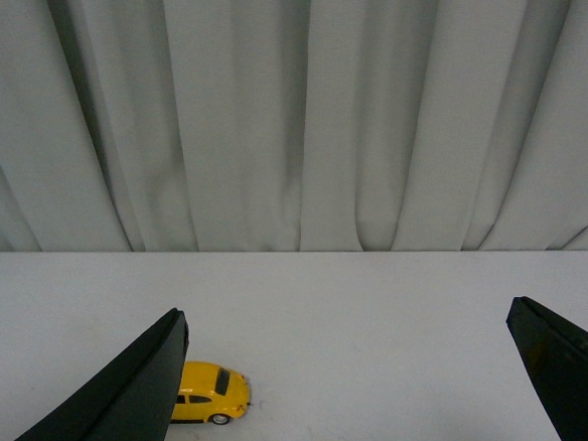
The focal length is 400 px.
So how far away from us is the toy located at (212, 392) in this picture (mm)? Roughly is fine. approximately 330 mm
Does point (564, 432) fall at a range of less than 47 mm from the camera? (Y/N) N
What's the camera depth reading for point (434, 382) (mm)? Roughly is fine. approximately 382 mm
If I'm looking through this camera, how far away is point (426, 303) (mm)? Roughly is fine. approximately 475 mm
